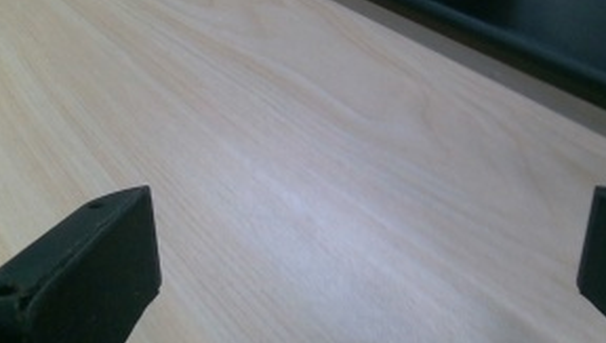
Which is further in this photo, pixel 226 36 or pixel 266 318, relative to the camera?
pixel 226 36

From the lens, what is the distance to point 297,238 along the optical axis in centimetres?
14.5

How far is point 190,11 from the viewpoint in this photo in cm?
23.2

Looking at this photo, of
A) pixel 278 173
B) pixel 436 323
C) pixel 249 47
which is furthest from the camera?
pixel 249 47

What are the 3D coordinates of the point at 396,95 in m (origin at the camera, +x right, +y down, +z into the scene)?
(0.036, -0.029, 0.176)

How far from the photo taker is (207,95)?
0.193 meters

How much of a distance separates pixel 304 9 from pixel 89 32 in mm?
109

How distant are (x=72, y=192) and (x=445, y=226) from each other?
133mm

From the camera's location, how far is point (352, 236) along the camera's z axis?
0.469 ft

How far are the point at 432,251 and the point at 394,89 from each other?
7.1 centimetres

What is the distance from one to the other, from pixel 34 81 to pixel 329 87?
0.454ft

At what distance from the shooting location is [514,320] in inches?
4.71

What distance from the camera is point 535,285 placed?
0.124 meters

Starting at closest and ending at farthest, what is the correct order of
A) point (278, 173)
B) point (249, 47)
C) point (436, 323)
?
point (436, 323) < point (278, 173) < point (249, 47)

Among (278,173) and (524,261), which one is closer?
(524,261)

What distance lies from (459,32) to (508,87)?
0.115 feet

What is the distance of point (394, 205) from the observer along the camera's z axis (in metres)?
0.147

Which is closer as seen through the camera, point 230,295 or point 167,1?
point 230,295

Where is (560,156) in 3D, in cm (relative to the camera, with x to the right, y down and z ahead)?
(8.6, -0.5, 14.7)

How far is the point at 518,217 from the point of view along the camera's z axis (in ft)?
0.449

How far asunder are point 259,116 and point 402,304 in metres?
0.091

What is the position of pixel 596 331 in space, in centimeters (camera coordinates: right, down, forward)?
(7.7, 4.2, 11.5)

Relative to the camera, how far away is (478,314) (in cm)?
12.2
